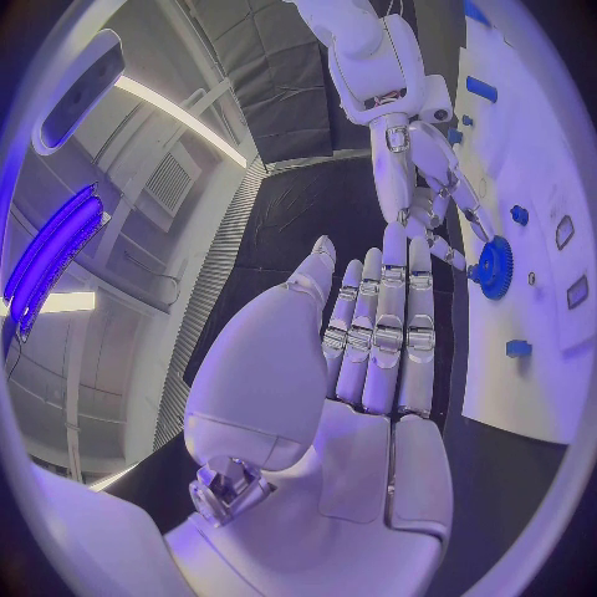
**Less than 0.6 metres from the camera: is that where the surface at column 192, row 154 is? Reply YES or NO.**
NO

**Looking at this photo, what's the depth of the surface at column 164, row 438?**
0.967 metres

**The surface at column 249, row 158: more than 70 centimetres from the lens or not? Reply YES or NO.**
YES

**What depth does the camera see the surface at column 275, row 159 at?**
1.153 metres

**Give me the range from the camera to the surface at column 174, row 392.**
1.053 metres

